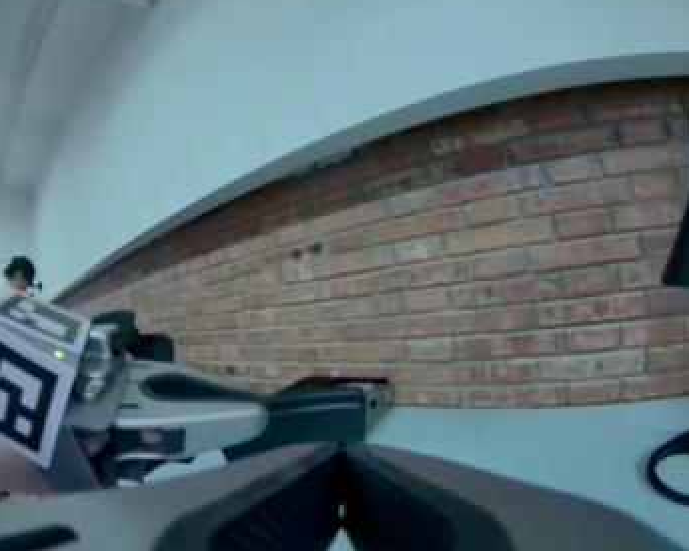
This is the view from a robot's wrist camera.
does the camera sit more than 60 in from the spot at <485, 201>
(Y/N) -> N
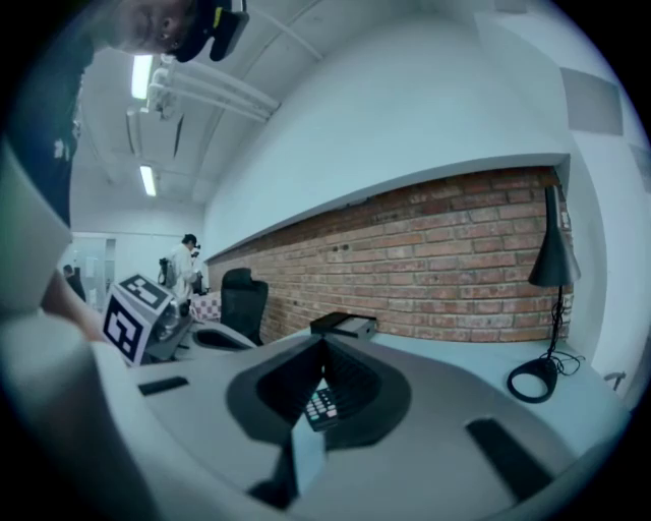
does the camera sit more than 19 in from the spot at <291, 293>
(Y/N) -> Y
